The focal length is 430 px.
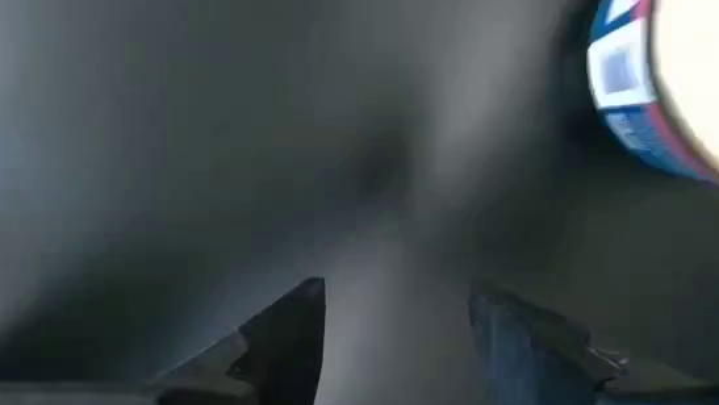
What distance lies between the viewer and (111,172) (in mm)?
167

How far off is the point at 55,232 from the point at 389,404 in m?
0.156

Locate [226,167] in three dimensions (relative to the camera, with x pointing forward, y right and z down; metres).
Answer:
(0.163, -0.051, -0.013)

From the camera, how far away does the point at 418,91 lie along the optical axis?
0.501ft

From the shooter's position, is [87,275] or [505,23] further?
[87,275]

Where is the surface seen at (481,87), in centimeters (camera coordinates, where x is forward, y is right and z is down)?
(15.1, 4.3, -4.0)

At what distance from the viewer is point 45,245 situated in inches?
6.90

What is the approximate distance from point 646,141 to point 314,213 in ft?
0.366

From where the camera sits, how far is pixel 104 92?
0.531ft

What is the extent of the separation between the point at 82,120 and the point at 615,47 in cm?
18.6

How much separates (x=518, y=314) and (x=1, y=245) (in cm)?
20.5

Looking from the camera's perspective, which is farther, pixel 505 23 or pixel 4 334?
pixel 4 334

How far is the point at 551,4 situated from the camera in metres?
0.144

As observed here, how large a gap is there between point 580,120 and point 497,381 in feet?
0.339

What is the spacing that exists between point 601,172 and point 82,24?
0.645ft

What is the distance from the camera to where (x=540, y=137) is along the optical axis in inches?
5.97

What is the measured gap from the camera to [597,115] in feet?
0.488

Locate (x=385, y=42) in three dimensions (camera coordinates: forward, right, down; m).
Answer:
(0.151, 0.009, -0.056)

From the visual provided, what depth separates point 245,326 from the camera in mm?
75

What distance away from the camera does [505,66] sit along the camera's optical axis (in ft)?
0.488
